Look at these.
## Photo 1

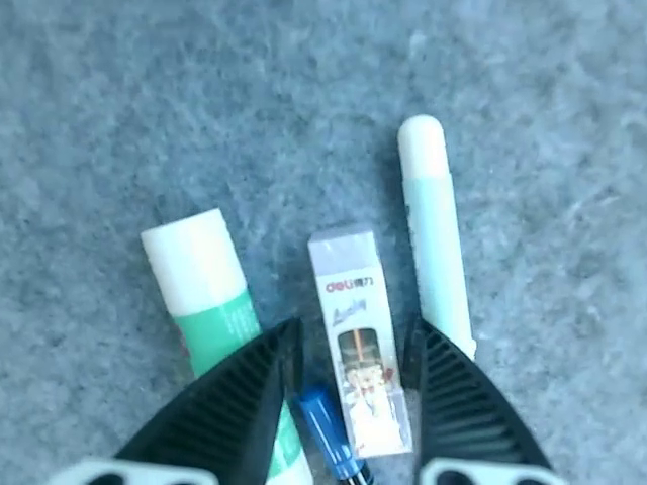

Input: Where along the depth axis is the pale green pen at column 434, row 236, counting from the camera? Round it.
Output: 0.11 m
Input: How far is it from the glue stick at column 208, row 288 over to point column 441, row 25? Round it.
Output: 0.08 m
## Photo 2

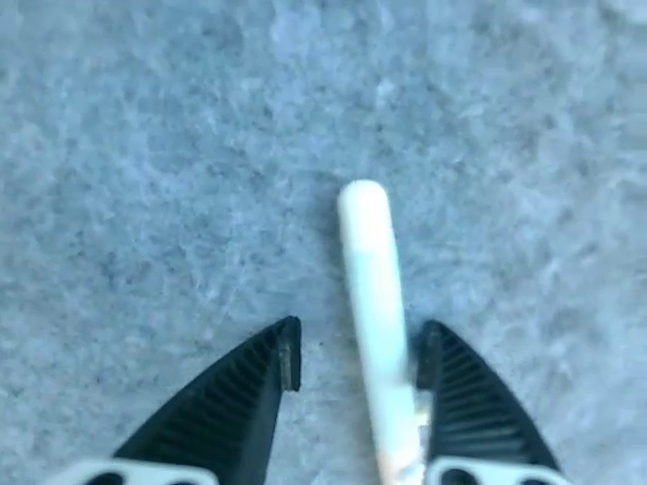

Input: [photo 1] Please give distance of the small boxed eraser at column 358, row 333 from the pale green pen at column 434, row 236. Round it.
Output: 0.03 m
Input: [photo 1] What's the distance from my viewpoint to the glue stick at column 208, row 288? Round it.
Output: 0.10 m
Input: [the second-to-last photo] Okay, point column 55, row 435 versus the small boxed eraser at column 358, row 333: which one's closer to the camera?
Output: the small boxed eraser at column 358, row 333
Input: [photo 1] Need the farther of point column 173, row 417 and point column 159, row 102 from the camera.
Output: point column 159, row 102
